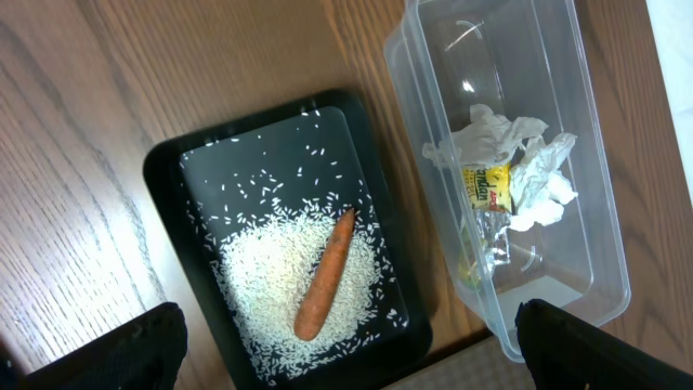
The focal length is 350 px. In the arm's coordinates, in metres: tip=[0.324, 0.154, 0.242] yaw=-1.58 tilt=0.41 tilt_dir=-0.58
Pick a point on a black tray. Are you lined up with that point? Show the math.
Black tray: at (198, 161)
Spot straight below the gripper: (288, 201)
Gap right in the image ≈ -0.079 m
Gap up in the image ≈ 0.037 m
Image right, in the arm's axes = (cos(yaw), sin(yaw)) = (cos(-1.58), sin(-1.58)) = (-0.009, -1.000)
Image up, in the arm's axes = (-sin(yaw), cos(yaw)) = (1.000, -0.009)
Move = gap right · image right + gap up · image up = -0.079 · (-0.009, -1.000) + 0.037 · (1.000, -0.009) = (0.038, 0.079) m
Goal = tip + move = (0.324, 0.154) + (0.038, 0.079) = (0.362, 0.233) m
Length of the move = √(0.038² + 0.079²) = 0.088 m
Lined up (within 0.02 m)? 0.088 ≥ 0.02, so no
